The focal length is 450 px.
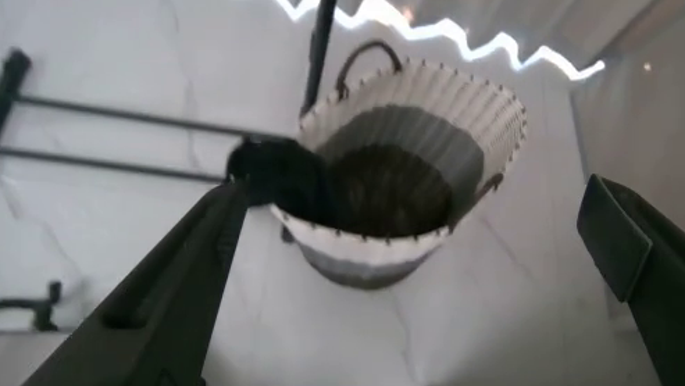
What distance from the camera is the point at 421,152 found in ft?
3.589

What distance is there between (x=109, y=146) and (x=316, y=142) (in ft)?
1.975

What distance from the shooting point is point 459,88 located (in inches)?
35.26

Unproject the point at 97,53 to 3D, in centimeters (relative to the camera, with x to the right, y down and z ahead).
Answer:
(-64.3, -36.8, 123.7)

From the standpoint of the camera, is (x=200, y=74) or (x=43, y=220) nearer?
(x=43, y=220)

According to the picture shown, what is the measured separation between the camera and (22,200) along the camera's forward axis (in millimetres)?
1064

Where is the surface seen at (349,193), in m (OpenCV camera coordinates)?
(0.018, 0.002, 1.147)

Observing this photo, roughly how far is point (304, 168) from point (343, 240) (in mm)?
131

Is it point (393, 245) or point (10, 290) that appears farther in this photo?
point (10, 290)

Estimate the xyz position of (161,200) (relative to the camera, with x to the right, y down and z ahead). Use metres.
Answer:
(-0.436, 0.019, 1.122)

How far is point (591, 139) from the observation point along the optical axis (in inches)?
56.19

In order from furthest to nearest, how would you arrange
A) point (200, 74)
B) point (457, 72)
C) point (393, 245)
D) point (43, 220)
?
point (200, 74) > point (43, 220) > point (457, 72) > point (393, 245)

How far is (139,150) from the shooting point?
3.801 ft

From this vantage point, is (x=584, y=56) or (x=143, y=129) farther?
(x=584, y=56)

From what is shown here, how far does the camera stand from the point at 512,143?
0.857 meters

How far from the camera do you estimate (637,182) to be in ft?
3.962

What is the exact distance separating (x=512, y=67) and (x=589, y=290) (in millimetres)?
763

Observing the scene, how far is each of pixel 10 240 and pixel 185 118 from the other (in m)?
0.472

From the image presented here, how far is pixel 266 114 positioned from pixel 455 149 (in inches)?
21.08

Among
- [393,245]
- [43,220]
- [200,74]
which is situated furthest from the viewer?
[200,74]

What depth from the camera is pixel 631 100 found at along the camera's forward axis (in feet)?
4.292

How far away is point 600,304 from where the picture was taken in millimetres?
1231

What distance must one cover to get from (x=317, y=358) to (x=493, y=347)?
0.461m
